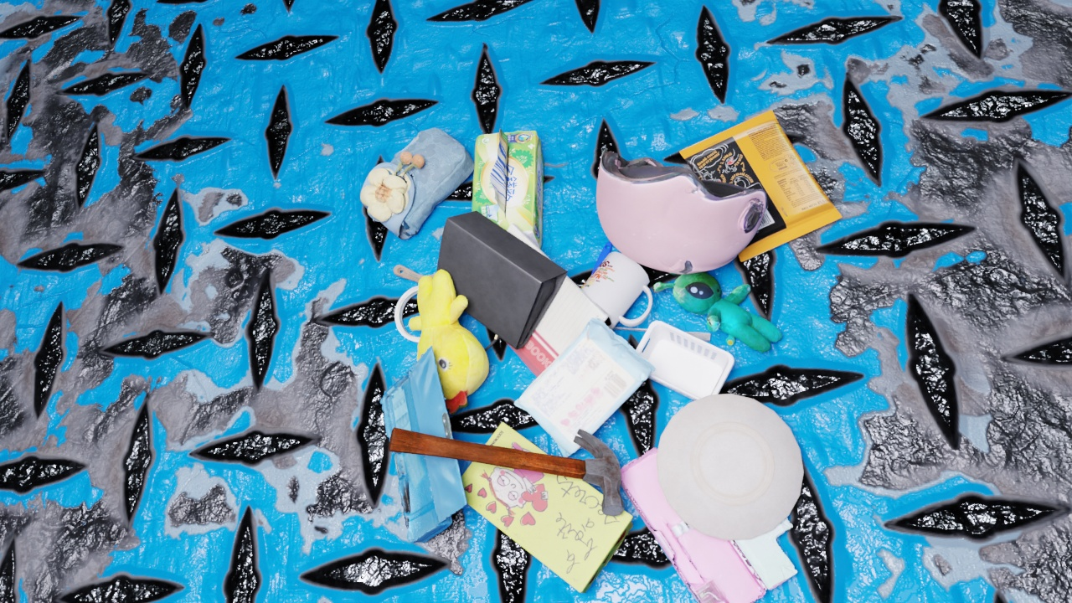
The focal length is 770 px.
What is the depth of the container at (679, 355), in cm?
109.1
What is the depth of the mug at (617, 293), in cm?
113.3
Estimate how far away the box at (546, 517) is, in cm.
103.8
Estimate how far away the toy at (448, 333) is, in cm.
113.4
